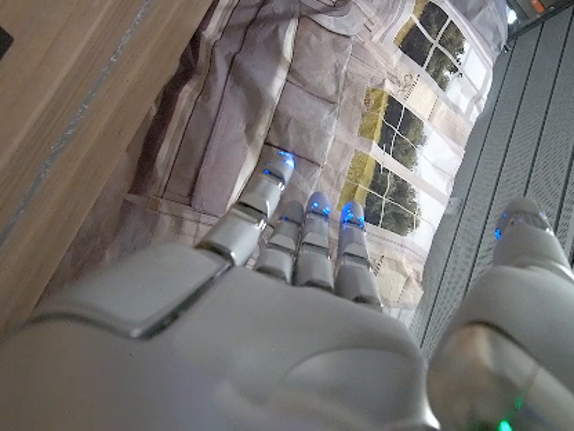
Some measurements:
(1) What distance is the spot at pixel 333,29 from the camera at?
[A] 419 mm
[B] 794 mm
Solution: B
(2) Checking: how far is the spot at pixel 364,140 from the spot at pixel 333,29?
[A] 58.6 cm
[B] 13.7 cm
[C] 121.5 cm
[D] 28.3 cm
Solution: D
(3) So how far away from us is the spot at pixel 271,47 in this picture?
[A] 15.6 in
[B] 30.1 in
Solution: B
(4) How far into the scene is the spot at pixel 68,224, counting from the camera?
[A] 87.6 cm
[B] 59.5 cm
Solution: B
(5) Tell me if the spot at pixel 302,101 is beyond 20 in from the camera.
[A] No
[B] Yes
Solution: B
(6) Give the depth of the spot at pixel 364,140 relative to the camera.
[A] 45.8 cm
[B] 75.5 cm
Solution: B
